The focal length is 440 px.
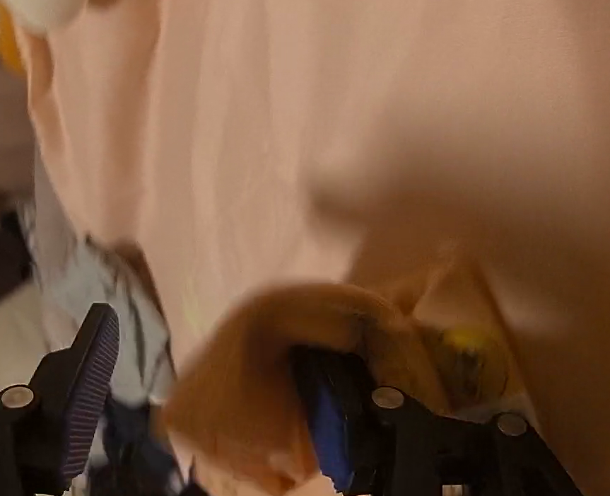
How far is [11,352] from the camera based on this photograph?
1.158 m

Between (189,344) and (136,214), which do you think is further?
(136,214)

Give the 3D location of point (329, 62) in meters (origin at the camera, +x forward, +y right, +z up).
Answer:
(0.101, 0.007, 0.045)

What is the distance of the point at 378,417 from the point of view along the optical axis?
0.078 metres

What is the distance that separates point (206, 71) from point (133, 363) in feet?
1.715

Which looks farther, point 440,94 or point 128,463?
point 128,463

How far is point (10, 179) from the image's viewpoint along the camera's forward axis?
4.448 ft

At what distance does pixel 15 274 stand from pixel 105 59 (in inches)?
49.75

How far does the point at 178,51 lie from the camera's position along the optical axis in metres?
0.207

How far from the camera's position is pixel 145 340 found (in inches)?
22.19

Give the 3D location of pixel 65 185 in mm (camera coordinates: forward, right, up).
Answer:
(483, -299, 75)

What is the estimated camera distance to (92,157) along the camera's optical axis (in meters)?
0.382

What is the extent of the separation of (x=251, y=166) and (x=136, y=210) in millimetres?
365

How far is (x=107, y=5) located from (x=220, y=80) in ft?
0.427

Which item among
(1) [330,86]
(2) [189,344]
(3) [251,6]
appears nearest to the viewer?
(1) [330,86]

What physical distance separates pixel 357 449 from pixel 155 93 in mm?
273

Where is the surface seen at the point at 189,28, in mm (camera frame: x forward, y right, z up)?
(183, -52, 104)

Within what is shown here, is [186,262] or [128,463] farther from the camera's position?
[128,463]

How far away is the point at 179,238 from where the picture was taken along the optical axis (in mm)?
329

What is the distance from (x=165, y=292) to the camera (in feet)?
1.567

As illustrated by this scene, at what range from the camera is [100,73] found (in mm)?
281

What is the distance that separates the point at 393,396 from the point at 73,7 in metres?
0.237

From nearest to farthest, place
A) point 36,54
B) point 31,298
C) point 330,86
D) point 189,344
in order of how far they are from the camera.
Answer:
1. point 330,86
2. point 36,54
3. point 189,344
4. point 31,298
